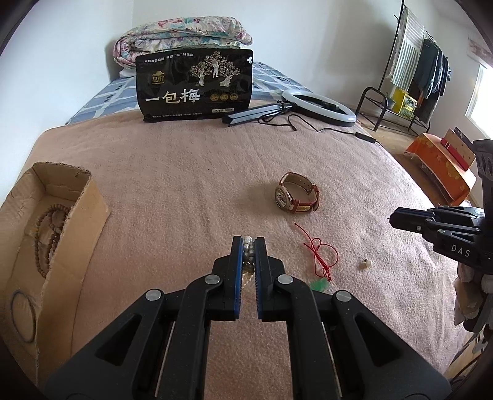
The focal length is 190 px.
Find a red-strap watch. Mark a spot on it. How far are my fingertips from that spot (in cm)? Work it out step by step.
Where the fingertips would meet: pixel (246, 243), depth ≈ 13.1 cm
Red-strap watch: pixel (285, 199), depth ≈ 23.0 cm
Forward = object depth - fingertip depth = 23.0 - 13.1 = 9.9 cm
Right of the fingertips ≈ 4.7 cm
Down from the fingertips ≈ -2.8 cm
Total distance = √(forward² + right² + down²) = √(9.9² + 4.7² + (-2.8)²) = 11.3 cm
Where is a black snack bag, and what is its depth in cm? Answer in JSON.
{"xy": [192, 82], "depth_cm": 32.0}
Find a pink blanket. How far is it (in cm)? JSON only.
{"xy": [182, 186], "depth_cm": 23.8}
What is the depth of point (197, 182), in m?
0.247
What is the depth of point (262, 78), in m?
0.794
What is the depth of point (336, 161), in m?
0.334
